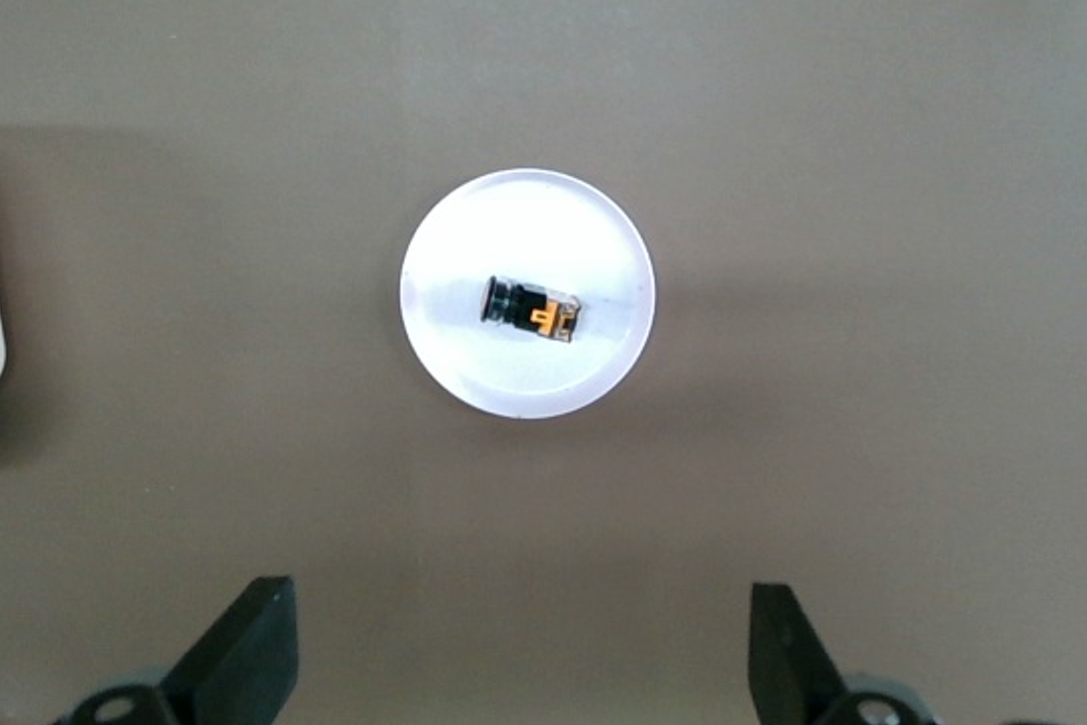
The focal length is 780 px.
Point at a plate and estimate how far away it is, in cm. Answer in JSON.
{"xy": [539, 231], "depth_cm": 57.3}
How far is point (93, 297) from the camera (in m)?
0.578
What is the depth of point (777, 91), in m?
0.558
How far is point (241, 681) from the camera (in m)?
0.125
